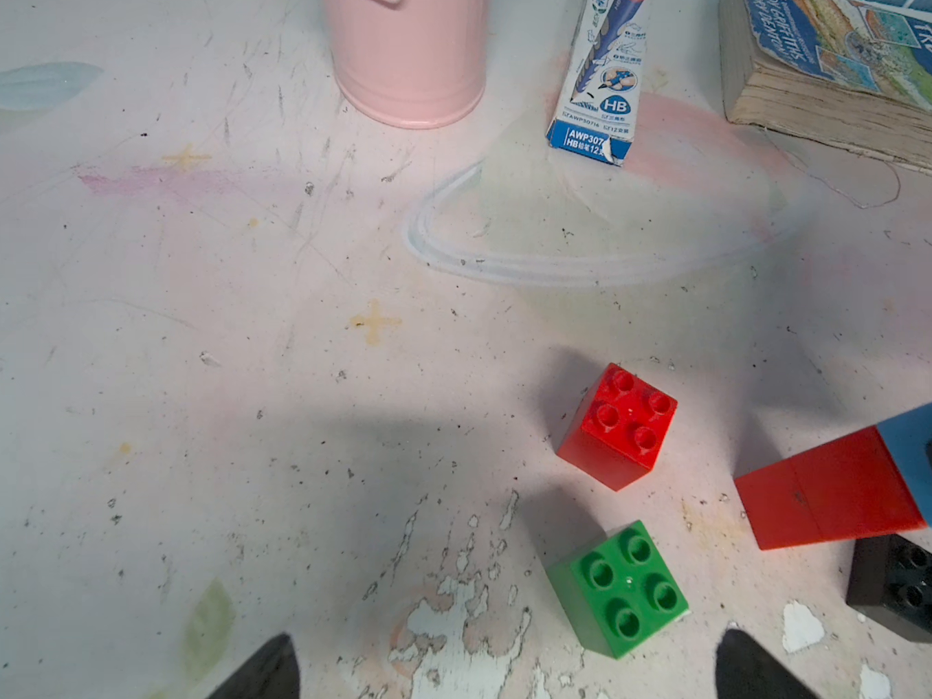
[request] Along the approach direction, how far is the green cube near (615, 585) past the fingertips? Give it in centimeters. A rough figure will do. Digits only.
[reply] 5
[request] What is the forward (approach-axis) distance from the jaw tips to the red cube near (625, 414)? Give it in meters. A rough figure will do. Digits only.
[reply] 0.10
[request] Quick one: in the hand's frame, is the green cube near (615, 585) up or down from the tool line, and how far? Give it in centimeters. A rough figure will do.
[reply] down: 4
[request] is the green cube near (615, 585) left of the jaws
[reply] no
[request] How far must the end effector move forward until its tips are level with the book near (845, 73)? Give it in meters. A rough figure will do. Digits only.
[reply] 0.28
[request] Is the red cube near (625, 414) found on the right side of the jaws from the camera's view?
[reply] yes
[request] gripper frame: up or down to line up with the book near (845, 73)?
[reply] up
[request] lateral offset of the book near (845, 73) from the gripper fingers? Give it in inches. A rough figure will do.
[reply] right: 9
